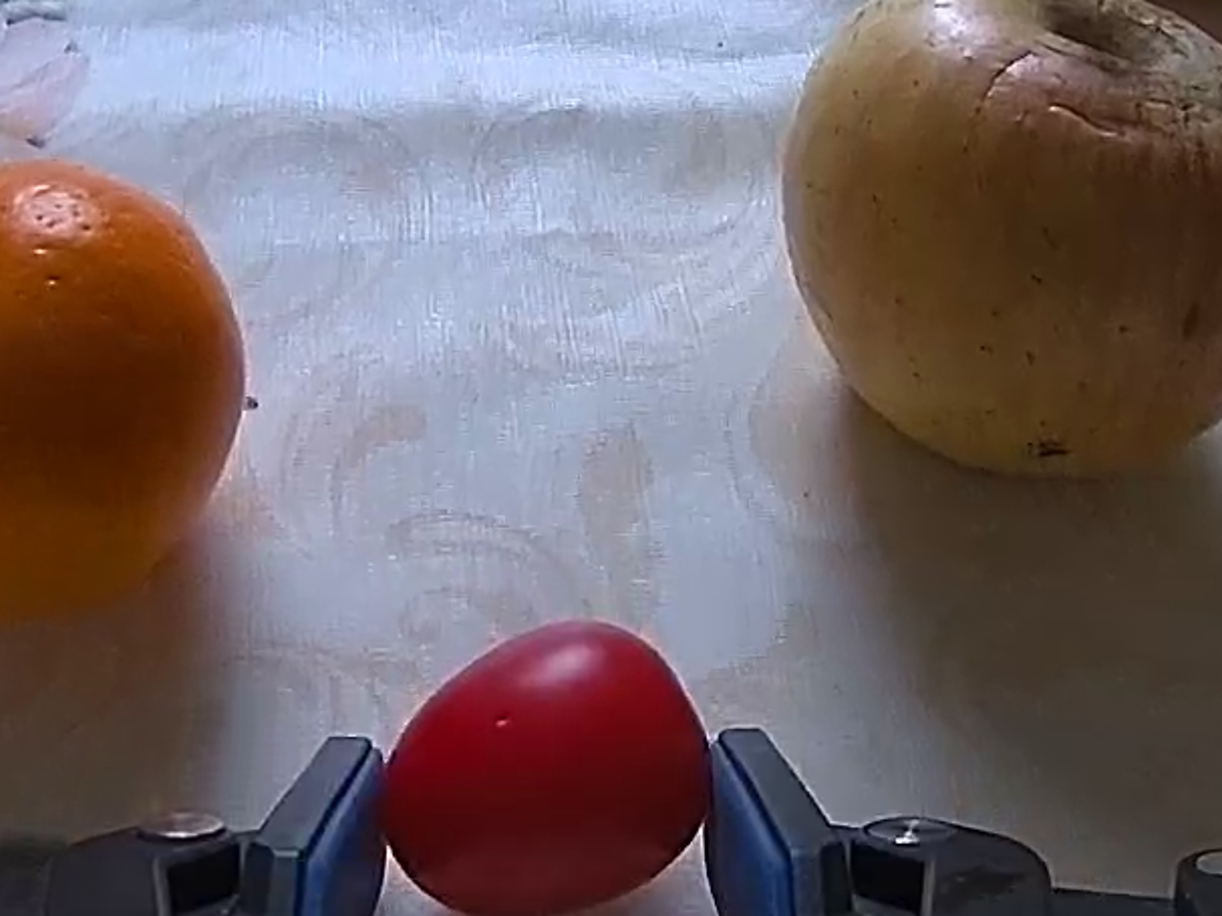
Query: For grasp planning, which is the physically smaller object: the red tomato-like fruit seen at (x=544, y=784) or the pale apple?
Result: The red tomato-like fruit.
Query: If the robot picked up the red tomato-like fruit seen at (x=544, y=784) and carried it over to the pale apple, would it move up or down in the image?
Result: Up.
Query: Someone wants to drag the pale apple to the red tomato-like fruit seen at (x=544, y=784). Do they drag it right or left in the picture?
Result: Left.
